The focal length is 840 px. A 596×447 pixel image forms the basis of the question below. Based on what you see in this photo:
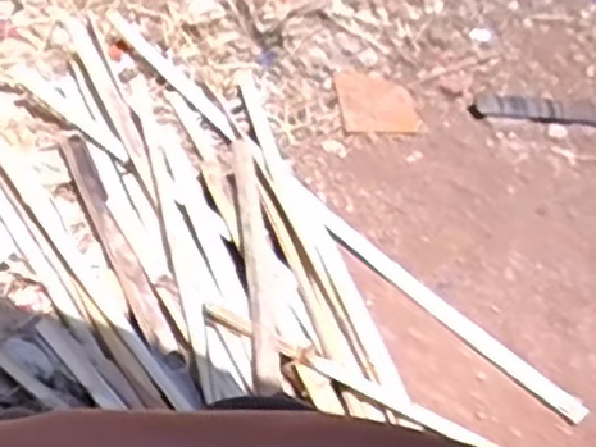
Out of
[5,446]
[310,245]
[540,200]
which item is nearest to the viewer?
[5,446]

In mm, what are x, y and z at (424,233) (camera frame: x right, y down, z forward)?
(181, 16, 1222)

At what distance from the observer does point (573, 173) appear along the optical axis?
1.374 metres

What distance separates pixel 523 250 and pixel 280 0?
2.115ft

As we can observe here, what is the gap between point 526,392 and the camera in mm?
1036

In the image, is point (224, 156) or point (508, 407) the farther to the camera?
point (224, 156)

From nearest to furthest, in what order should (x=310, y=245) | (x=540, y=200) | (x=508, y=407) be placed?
1. (x=508, y=407)
2. (x=310, y=245)
3. (x=540, y=200)

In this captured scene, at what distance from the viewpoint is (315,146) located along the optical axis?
133.1cm

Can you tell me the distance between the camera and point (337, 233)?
1178 mm

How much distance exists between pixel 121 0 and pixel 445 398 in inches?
34.69

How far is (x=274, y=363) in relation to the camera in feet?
3.153

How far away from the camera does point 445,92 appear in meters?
1.471

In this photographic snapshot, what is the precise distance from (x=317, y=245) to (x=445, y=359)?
22.9 cm

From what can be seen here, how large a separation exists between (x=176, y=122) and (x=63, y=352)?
0.462 metres

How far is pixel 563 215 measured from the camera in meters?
1.298

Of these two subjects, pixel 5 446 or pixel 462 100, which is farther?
pixel 462 100

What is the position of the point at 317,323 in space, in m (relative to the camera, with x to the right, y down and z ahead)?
(0.024, 0.125, 1.040)

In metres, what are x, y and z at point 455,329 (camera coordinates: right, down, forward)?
(0.203, 0.138, 1.094)

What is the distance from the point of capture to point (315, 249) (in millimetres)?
1141

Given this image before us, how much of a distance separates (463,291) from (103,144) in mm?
532

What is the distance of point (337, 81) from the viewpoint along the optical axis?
1466mm

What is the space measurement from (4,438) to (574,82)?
1405 millimetres

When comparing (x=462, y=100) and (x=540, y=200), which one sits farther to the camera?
(x=462, y=100)
